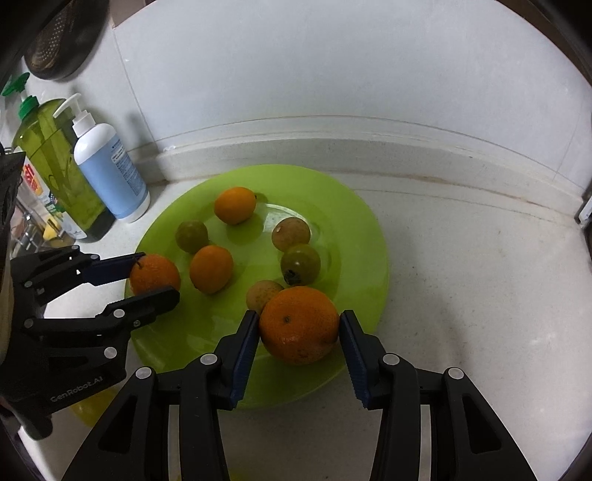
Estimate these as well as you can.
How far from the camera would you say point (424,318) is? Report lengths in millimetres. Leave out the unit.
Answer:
143
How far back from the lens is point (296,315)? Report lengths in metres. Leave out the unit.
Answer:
0.104
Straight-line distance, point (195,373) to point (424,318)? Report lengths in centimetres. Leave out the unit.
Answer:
14.9
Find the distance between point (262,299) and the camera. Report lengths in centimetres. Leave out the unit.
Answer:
13.5
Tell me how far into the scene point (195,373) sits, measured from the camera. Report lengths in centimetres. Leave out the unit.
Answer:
6.6
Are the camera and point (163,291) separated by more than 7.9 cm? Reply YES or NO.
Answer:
YES
